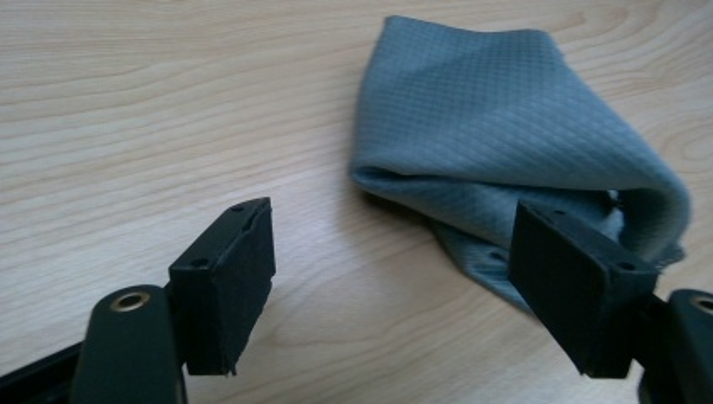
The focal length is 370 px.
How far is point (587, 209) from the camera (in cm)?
11.3
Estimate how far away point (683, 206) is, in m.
0.12
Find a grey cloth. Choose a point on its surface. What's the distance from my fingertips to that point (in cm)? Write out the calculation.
Where the fingertips would meet: at (389, 223), depth ≈ 11.2 cm
Grey cloth: at (488, 130), depth ≈ 11.6 cm
Ahead = object depth − fingertip depth = 11.6 − 11.2 = 0.4 cm
Right of the fingertips ≈ 3.2 cm
Down from the fingertips ≈ -2.9 cm
Straight-line distance = √(ahead² + right² + down²) = √(0.4² + 3.2² + (-2.9)²) = 4.3 cm
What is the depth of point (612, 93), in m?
0.21
